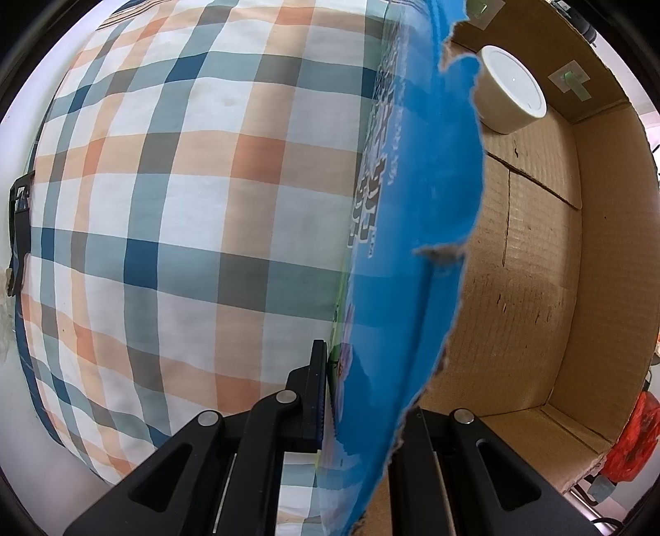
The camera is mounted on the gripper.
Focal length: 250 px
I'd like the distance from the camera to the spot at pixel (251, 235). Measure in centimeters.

19.6 centimeters.

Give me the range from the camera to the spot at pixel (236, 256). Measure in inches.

That's 7.8 inches.

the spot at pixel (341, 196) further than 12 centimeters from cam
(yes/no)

Yes

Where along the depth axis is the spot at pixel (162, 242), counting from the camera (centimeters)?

I'd estimate 18.7 centimeters.

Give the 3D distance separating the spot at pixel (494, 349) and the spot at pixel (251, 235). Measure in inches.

Somewhere around 10.5 inches.

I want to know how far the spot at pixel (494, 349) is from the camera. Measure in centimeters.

Depth: 22.5 centimeters.

